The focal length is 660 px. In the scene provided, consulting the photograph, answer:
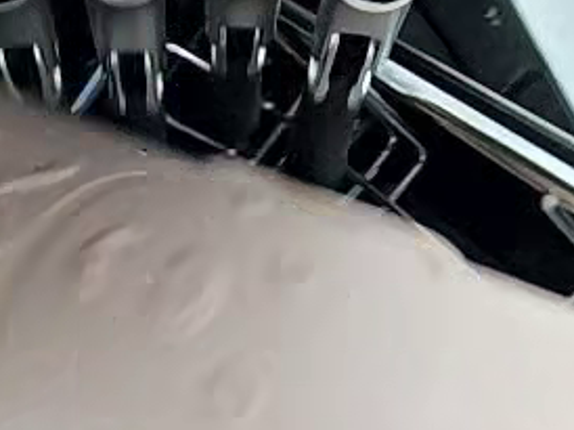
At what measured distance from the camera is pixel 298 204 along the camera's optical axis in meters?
0.113

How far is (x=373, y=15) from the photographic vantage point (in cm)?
10.9

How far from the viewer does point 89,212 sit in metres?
0.102

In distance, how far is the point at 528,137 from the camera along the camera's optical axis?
0.145 m

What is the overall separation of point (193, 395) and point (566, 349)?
0.195 ft

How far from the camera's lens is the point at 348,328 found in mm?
106

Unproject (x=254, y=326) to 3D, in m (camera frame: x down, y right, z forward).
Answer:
(0.017, -0.005, 0.103)

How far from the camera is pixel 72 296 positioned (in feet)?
0.315

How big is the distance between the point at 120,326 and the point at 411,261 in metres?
0.049

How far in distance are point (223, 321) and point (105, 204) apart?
0.087ft

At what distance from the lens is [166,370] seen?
0.096m

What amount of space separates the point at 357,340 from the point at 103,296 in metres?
0.040

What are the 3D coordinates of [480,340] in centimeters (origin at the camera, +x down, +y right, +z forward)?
(2.0, 3.0, 11.0)

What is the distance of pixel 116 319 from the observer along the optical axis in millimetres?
97

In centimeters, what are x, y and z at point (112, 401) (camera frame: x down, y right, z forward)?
(2.7, -2.5, 9.1)

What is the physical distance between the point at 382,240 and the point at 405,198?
0.054m

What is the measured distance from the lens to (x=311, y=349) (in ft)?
0.338
